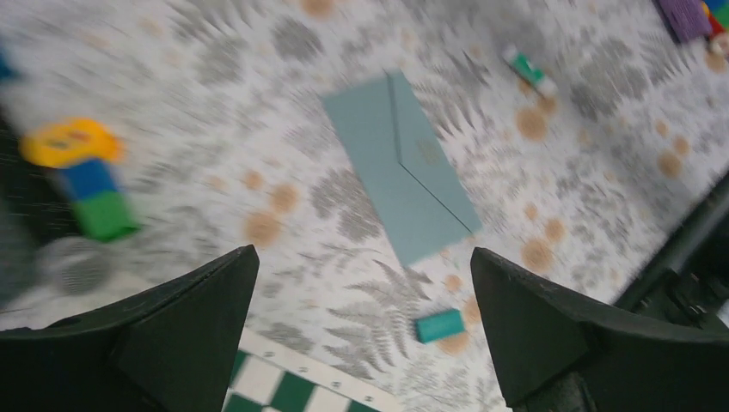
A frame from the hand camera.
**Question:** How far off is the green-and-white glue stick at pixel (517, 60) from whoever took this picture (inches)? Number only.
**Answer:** 19.6

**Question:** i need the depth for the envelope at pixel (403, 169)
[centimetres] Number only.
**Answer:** 43.4

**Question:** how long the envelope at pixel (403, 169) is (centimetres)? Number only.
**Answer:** 21.7

